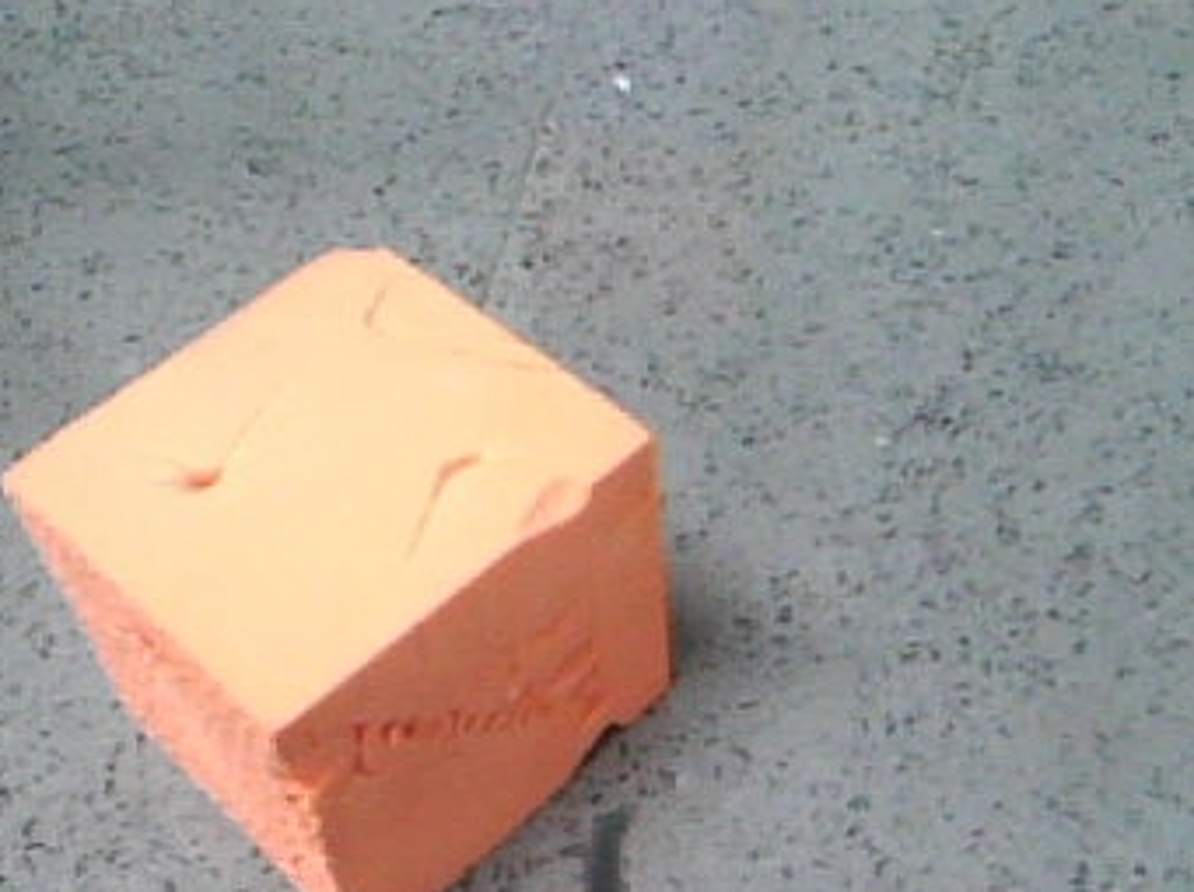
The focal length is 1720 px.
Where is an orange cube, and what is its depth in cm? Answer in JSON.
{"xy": [351, 540], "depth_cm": 21.1}
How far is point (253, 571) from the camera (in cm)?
21.0
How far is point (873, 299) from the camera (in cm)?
31.0
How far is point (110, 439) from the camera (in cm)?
22.6
